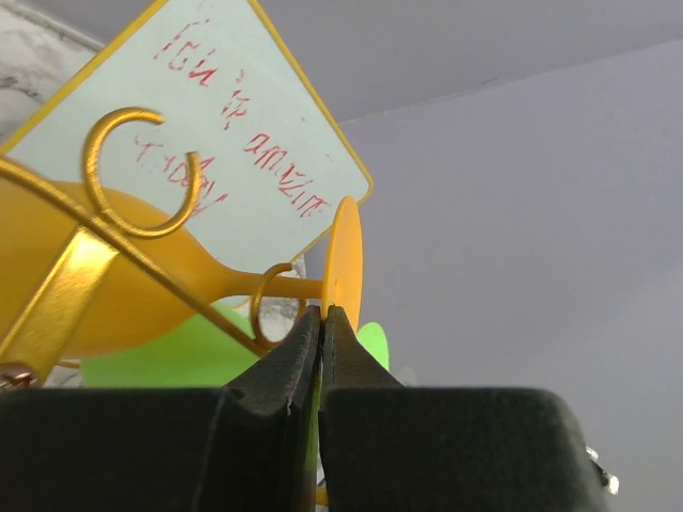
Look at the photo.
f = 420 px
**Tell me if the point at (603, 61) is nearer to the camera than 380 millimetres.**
Nope

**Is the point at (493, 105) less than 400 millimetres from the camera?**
Nope

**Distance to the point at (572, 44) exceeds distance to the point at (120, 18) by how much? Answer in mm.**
177 millimetres

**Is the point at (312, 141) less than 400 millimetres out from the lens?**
Nope

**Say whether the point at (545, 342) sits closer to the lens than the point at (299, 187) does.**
Nope

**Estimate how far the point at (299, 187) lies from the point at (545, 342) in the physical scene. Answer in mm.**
525 millimetres

